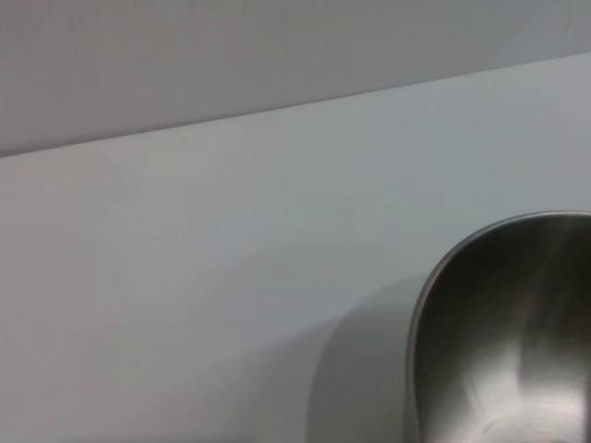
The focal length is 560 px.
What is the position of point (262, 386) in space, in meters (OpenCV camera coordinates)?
(-0.014, 0.084, 0.293)

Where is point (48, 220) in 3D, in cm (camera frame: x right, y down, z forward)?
(-14.9, -0.2, 35.1)

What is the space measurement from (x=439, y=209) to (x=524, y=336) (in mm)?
128

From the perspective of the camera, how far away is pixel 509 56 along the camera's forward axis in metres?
0.53

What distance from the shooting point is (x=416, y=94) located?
1.623 ft

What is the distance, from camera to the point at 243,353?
30.4 centimetres

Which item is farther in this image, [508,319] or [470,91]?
[470,91]

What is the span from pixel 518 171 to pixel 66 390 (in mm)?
348

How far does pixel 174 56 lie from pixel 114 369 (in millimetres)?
205

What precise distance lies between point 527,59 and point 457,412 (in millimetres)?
392

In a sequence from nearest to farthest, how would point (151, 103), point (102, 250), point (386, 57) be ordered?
point (102, 250) → point (151, 103) → point (386, 57)

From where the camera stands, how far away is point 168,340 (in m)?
0.30

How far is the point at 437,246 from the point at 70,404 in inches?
9.30

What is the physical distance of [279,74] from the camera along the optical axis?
42.5 cm

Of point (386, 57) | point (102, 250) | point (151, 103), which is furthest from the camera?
point (386, 57)

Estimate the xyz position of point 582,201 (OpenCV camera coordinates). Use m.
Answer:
(0.214, -0.016, 0.416)

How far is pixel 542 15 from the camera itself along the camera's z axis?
506 mm

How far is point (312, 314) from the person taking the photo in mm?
326

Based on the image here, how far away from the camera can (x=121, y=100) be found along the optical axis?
384 mm

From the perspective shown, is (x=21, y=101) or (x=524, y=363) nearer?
(x=524, y=363)

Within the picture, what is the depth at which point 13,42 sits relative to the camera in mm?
326

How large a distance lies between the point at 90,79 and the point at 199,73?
72 mm
